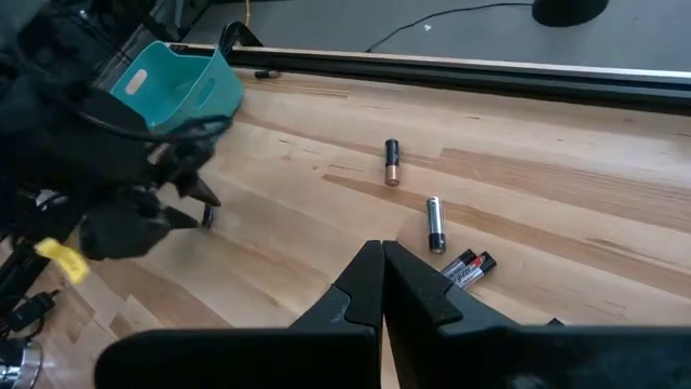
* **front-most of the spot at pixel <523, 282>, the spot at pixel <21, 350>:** spot at pixel <523, 282>
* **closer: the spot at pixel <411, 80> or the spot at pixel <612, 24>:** spot at pixel <411, 80>
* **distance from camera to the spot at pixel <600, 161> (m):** 0.285
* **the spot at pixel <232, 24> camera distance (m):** 0.580
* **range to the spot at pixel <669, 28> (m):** 1.221
